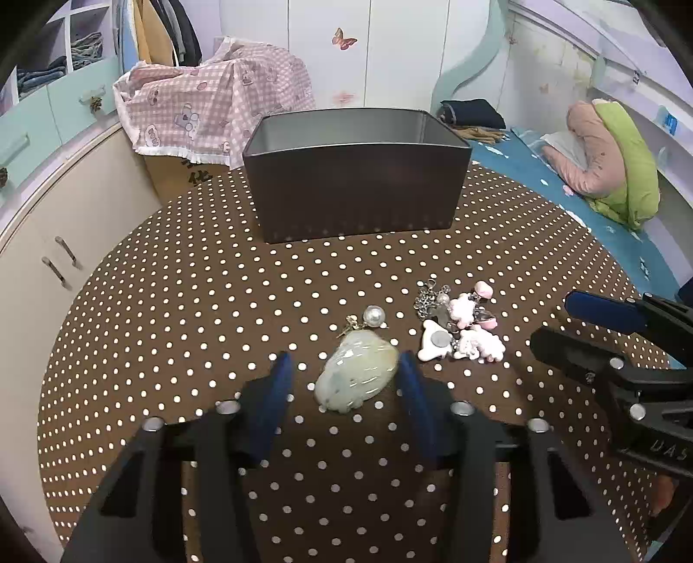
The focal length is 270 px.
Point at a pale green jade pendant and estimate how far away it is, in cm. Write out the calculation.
Pixel: (356, 378)
Opposite edges: (335, 350), (392, 378)
Size in the image = √((392 - 335)² + (378 - 350)²) = 64 px
True size ≈ 2.9 cm
Depth = focal length × true size / size in the image = 270 × 2.9 / 64 = 12.2 cm
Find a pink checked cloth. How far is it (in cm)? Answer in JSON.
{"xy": [217, 117], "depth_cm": 57.0}
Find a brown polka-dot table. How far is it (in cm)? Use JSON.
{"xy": [173, 303], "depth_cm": 15.2}
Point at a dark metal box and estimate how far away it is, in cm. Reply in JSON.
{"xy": [355, 173], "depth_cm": 14.9}
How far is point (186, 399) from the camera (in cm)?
11.4
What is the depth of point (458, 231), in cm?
19.3
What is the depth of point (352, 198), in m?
0.164
